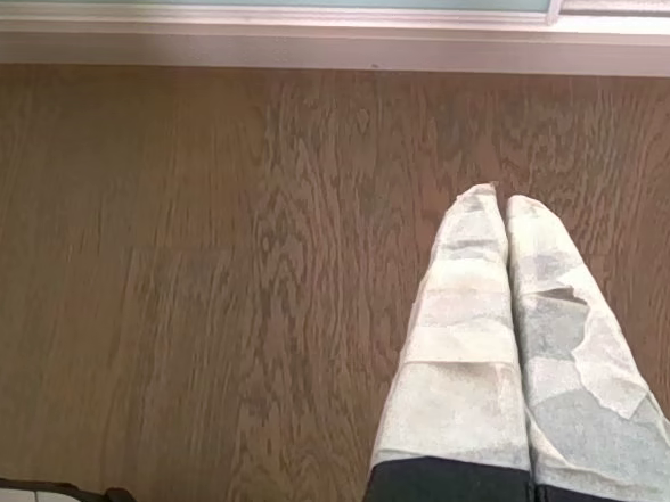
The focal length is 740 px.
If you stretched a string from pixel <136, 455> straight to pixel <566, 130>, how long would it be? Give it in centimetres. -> around 56cm
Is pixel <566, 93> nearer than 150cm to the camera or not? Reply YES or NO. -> YES
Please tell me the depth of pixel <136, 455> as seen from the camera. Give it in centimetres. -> around 73cm
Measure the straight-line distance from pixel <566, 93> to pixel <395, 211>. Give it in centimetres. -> around 24cm
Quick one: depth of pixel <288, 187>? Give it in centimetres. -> around 81cm
